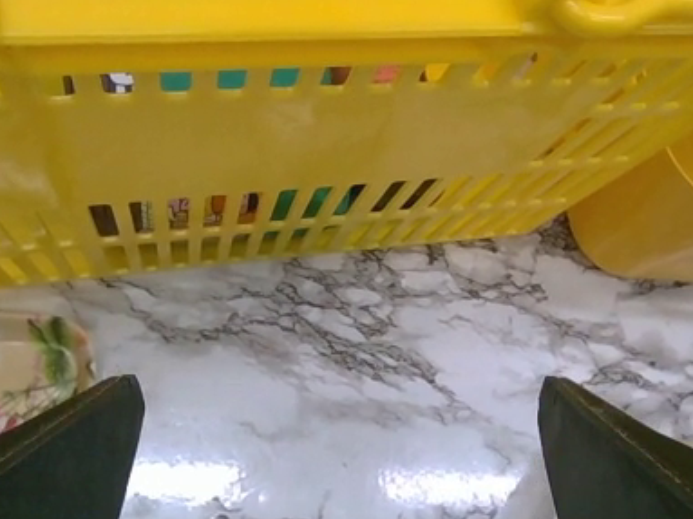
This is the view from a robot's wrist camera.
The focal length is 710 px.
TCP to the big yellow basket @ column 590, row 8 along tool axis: 4 inches
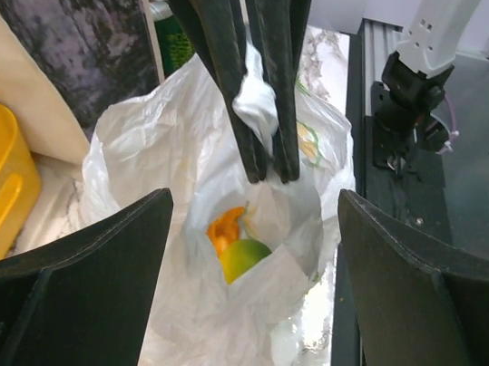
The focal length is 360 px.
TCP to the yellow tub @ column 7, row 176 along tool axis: 5 inches
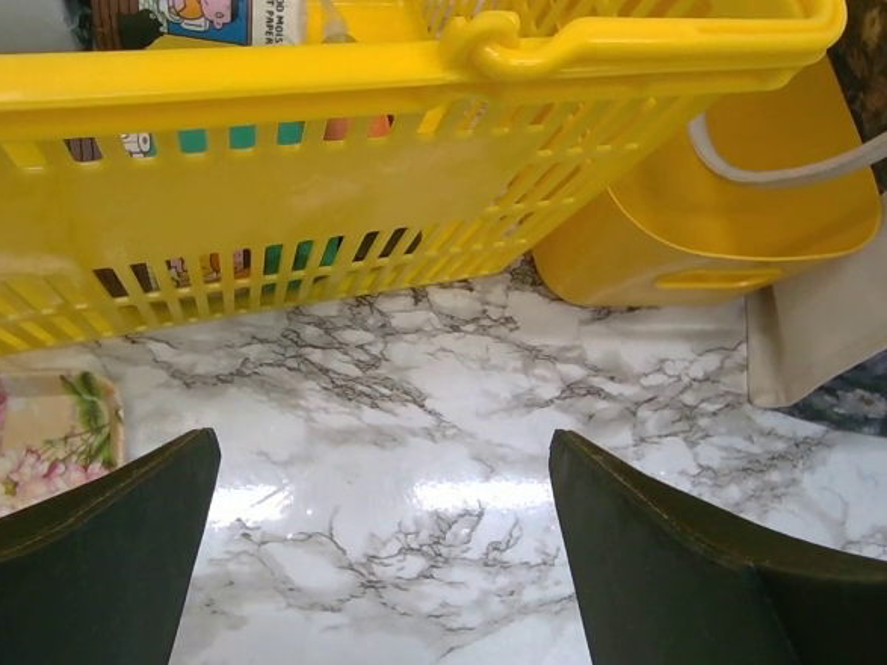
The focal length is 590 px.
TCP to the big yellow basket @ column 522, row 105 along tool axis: 4 inches
